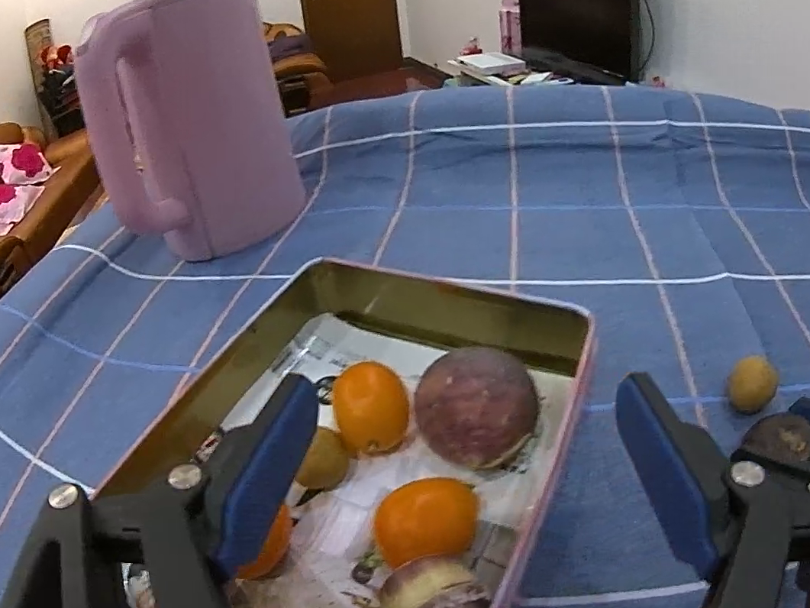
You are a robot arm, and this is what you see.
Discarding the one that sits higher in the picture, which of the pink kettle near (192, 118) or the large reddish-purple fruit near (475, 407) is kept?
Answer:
the large reddish-purple fruit
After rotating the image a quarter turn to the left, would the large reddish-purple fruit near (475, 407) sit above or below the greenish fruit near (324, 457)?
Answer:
above
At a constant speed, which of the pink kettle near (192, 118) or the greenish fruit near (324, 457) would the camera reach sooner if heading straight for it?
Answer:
the greenish fruit
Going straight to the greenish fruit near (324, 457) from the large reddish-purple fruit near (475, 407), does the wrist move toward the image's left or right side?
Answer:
left
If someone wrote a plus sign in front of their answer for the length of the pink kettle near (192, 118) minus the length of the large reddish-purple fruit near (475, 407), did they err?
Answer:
no
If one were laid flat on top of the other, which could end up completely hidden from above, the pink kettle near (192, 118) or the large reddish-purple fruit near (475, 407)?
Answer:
the large reddish-purple fruit
